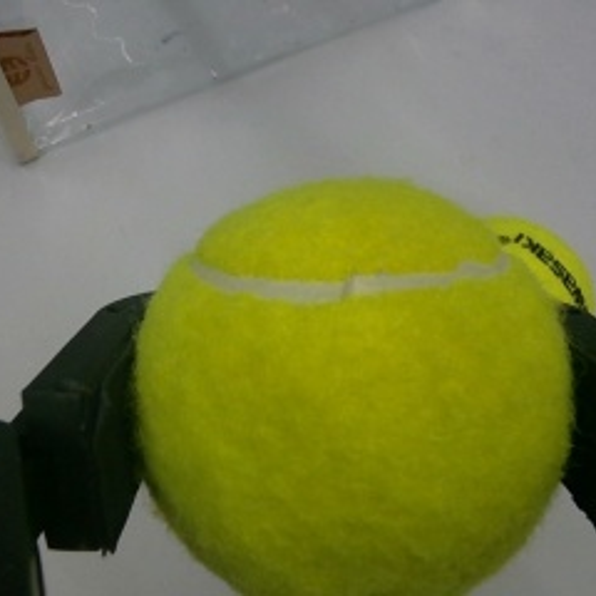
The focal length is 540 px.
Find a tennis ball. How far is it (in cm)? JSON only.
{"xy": [353, 366], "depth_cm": 6.3}
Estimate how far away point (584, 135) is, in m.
0.26
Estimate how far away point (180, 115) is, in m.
0.25
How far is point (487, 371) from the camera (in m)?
0.07
